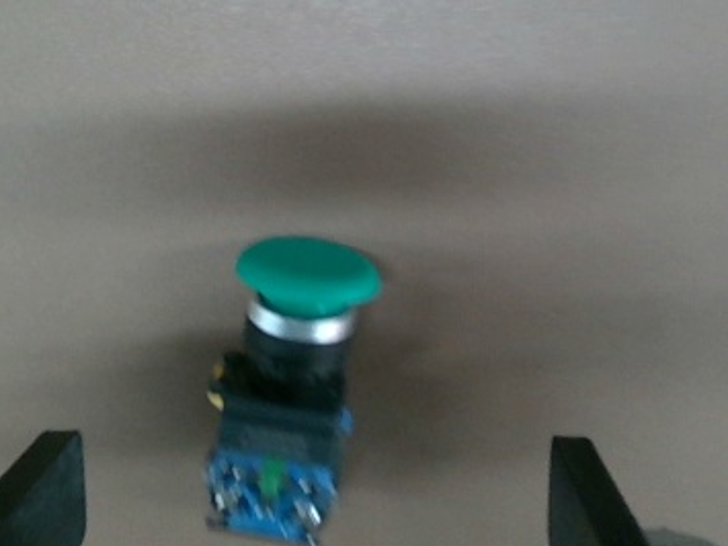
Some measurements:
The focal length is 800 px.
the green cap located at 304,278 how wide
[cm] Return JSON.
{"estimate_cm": 3.6}
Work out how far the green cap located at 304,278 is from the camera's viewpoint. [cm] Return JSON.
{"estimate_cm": 20.4}
